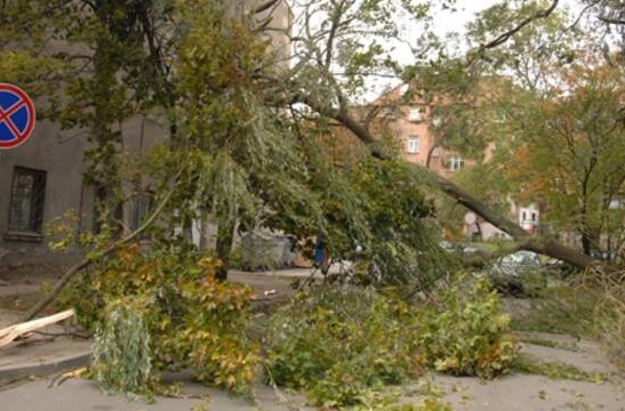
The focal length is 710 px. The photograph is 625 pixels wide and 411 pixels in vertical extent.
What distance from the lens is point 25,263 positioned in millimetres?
17176

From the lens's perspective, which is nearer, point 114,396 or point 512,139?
point 114,396

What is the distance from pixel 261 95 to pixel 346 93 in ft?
18.4

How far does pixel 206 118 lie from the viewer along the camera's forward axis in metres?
8.39

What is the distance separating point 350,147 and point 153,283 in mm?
5938

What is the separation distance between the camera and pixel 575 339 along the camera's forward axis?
11.8m

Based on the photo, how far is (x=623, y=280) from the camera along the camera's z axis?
10.8m

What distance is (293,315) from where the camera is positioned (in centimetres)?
842

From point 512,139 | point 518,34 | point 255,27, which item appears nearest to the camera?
point 255,27

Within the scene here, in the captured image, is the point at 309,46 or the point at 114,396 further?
the point at 309,46

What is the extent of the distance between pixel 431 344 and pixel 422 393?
1504 mm

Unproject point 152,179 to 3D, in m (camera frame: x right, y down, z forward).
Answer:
(-2.19, -0.35, 9.76)

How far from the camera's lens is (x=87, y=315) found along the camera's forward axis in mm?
8281

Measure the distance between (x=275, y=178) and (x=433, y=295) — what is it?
3.40 metres

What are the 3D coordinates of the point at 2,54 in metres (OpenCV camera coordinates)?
(-4.50, -2.20, 10.37)

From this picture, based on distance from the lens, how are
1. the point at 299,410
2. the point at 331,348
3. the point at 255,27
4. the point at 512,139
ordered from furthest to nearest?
the point at 512,139, the point at 255,27, the point at 331,348, the point at 299,410

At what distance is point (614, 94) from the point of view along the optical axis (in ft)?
68.5

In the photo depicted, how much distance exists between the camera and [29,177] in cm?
1776

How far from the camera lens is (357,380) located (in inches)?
290

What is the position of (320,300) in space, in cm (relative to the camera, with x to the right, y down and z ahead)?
(11, 133, 988)

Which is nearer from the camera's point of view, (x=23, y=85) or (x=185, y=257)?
(x=185, y=257)

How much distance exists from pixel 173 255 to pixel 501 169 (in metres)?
20.9

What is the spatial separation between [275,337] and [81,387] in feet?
6.68
